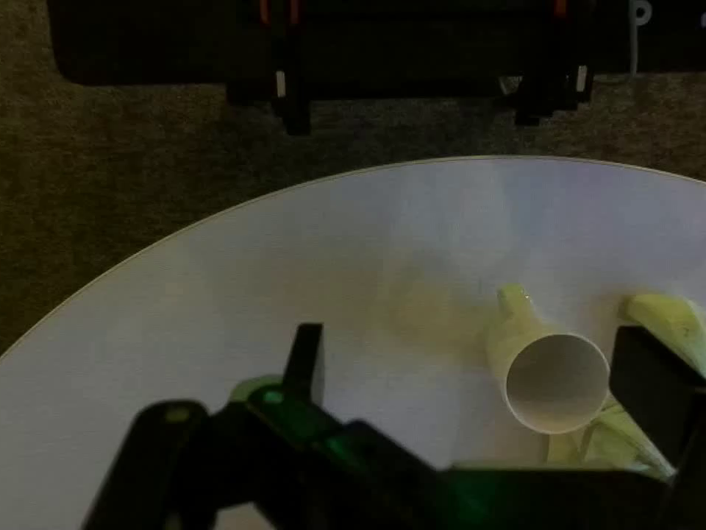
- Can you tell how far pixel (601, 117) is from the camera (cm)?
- 120.0 centimeters, roughly.
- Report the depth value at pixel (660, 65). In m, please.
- I'd estimate 0.460 meters.
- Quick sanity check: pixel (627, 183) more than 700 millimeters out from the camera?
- no
